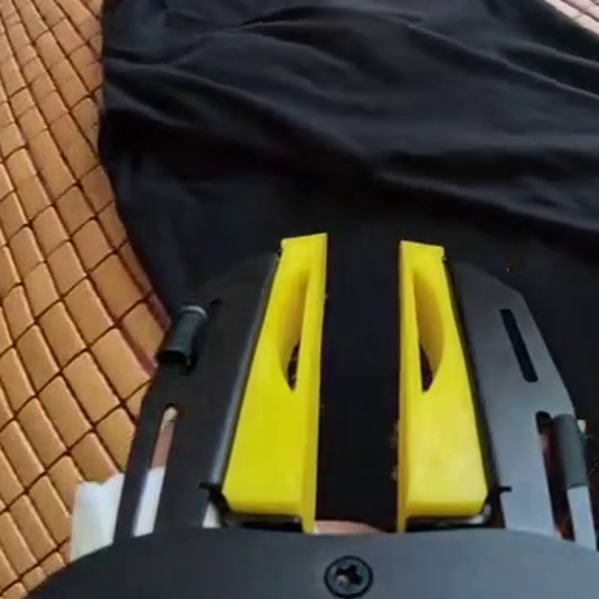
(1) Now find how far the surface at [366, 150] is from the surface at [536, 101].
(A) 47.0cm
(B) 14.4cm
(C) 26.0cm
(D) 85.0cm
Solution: (B) 14.4cm
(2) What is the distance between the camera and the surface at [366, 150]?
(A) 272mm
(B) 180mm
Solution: (A) 272mm
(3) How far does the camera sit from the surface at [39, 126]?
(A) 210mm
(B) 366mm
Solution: (B) 366mm
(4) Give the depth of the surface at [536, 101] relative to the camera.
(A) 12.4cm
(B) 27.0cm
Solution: (B) 27.0cm
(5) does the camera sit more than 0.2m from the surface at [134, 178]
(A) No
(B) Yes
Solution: (B) Yes
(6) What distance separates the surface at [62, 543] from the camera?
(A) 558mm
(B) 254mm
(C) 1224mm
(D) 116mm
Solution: (B) 254mm
